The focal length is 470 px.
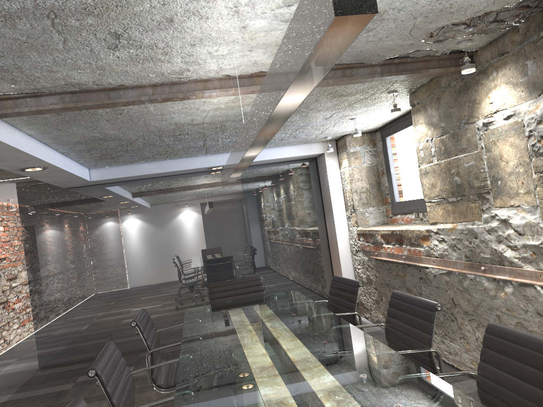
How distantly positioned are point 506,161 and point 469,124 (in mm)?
424

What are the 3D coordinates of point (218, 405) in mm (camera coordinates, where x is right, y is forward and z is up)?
(-184, 1640, -704)

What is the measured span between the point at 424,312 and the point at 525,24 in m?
1.56

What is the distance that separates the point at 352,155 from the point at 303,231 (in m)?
1.19

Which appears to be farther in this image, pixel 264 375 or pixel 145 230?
pixel 145 230

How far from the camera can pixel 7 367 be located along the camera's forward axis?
14.9 ft

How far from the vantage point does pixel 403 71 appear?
2839mm

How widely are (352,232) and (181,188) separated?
2123mm

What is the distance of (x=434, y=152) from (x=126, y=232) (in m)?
3.69

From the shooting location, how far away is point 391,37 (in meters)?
2.38

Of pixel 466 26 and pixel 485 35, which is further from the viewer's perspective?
pixel 485 35

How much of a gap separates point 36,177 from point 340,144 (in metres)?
3.25

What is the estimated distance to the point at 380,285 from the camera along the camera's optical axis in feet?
15.8

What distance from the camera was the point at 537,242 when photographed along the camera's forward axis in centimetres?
251

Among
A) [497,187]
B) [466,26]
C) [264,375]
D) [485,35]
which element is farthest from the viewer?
[497,187]

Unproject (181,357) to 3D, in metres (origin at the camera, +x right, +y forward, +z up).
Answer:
(-0.45, 2.33, -0.76)

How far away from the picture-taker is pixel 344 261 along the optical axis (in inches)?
220

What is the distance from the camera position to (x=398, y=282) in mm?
4355

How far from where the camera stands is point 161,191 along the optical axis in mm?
5698

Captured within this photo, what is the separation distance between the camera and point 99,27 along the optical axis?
5.95 feet

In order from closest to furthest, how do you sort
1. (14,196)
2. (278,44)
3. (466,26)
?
(278,44) < (466,26) < (14,196)

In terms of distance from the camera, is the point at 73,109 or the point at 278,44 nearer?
the point at 278,44

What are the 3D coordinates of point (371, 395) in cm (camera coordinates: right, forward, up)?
(33, 154, -63)
